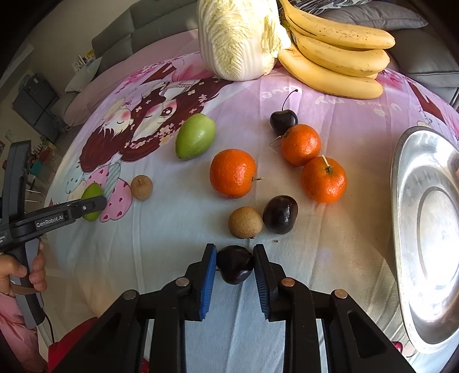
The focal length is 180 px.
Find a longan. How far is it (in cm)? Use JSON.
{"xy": [244, 222], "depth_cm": 12.3}
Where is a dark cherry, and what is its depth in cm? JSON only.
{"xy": [234, 267], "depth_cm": 11.3}
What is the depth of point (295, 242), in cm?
12.4
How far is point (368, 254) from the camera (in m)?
0.104
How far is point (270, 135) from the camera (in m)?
0.166
